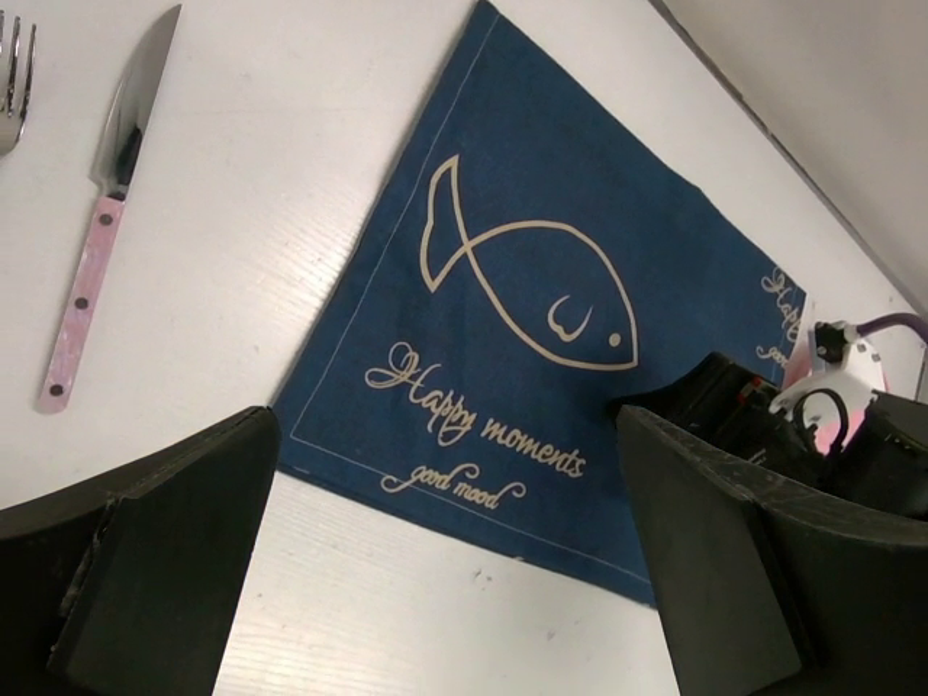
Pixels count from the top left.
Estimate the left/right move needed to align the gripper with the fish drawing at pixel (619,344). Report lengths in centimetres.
13.5 cm right
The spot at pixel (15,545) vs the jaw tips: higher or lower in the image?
lower
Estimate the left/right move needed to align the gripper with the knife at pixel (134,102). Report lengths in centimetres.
17.6 cm left
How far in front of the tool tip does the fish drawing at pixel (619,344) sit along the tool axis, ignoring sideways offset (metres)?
0.226 m
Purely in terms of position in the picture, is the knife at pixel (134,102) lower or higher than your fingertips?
higher
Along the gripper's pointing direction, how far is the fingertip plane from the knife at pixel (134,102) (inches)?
8.6 in
